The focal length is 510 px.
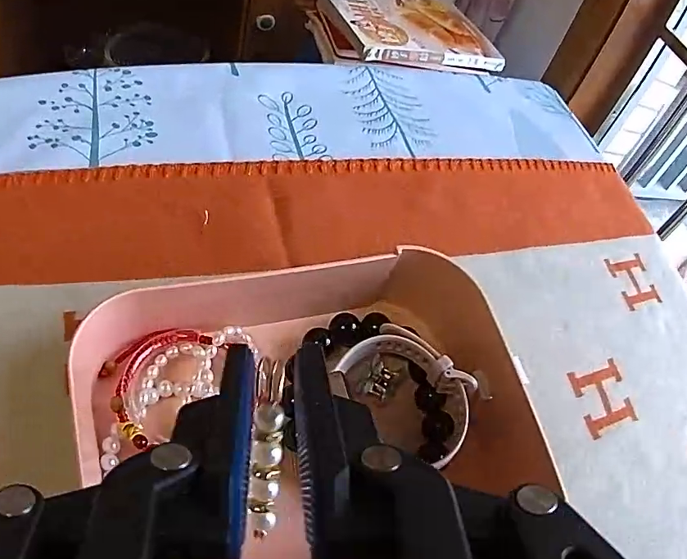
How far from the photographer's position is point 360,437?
0.304 feet

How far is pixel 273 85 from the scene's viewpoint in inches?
13.48

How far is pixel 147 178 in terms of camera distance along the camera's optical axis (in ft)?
0.873

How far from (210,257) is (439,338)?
12.3 cm

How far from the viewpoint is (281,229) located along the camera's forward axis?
273 millimetres

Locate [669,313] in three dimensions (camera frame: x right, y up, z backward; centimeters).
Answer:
(25.3, -3.1, -32.9)

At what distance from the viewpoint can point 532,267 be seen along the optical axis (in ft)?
1.017

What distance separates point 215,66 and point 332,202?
14.8cm

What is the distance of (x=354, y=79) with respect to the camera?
370 mm

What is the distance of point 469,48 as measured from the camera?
2.153 ft

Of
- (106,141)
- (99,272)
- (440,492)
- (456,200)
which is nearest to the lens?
(440,492)

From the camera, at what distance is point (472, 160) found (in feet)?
1.141

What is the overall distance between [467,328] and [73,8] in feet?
3.638

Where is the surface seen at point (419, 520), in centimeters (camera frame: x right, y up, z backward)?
(1.3, -3.7, -7.0)

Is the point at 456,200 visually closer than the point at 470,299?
No

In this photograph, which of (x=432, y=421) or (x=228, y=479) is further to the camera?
(x=432, y=421)

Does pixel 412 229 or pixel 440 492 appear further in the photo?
pixel 412 229

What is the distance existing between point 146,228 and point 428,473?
214 millimetres

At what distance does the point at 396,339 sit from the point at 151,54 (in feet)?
3.375

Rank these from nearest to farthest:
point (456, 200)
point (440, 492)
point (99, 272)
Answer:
point (440, 492) → point (99, 272) → point (456, 200)

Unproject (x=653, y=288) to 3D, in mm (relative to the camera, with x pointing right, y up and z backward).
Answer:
(241, -13, -337)

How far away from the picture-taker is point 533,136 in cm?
39.5

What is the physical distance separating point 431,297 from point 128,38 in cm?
106.4
